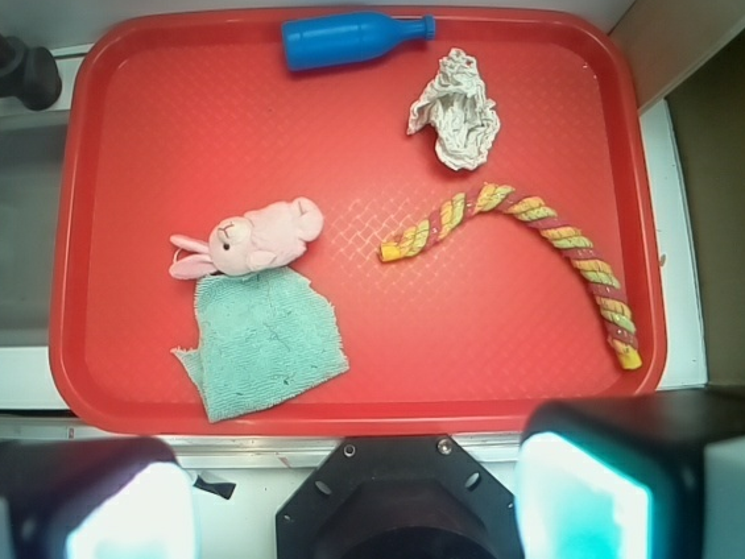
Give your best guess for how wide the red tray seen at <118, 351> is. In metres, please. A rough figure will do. Roughly 0.25 metres
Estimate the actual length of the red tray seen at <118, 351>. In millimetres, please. Roughly 396 millimetres
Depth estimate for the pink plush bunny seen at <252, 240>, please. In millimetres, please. Roughly 265 millimetres
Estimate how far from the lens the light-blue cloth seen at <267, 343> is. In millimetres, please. Roughly 277 millimetres
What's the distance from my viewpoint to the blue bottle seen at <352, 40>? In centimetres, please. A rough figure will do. Roughly 30 centimetres
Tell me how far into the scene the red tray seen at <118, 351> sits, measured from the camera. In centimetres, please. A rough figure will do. Roughly 28 centimetres
